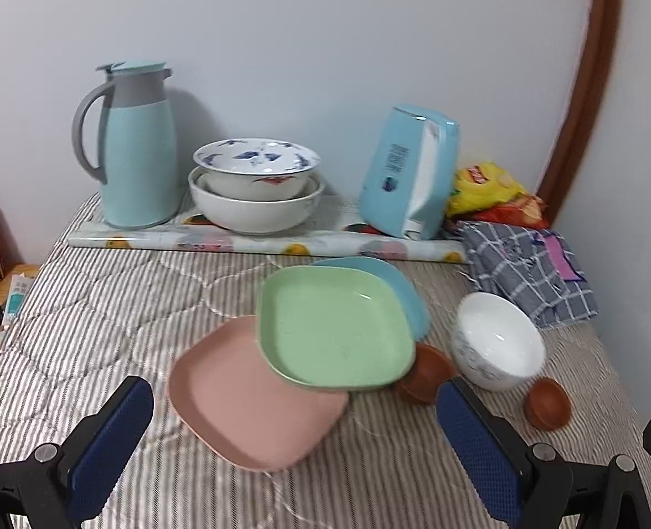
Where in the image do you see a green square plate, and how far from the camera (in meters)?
[335,330], 0.334 meters

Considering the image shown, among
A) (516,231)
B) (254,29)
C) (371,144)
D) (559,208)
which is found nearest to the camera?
(254,29)

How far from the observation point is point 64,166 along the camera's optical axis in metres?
0.483

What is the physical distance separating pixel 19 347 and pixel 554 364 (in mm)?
693

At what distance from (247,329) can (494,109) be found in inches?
24.70

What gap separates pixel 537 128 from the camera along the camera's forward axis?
2.040 feet

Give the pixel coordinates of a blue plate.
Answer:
(390, 280)

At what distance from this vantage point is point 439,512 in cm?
23.1

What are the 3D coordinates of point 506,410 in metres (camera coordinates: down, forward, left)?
(0.162, 0.325, -0.212)

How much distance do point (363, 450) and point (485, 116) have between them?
0.638 meters

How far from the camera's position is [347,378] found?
0.291 metres

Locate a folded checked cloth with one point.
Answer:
(528, 269)

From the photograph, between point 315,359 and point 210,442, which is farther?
point 315,359

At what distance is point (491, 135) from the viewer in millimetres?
621

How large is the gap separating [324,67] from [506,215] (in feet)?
1.356

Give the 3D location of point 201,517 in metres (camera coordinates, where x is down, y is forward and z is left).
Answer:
(0.195, 0.197, 0.092)

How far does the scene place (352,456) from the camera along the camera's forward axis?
266 millimetres

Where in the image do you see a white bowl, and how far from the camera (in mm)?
(498, 341), 376 mm

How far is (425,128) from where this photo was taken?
44.6 centimetres

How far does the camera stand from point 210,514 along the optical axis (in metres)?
0.201

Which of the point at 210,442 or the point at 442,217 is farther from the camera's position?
the point at 442,217

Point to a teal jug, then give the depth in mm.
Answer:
(135,147), 386 mm

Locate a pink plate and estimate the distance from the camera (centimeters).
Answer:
[246, 407], 28.3 centimeters
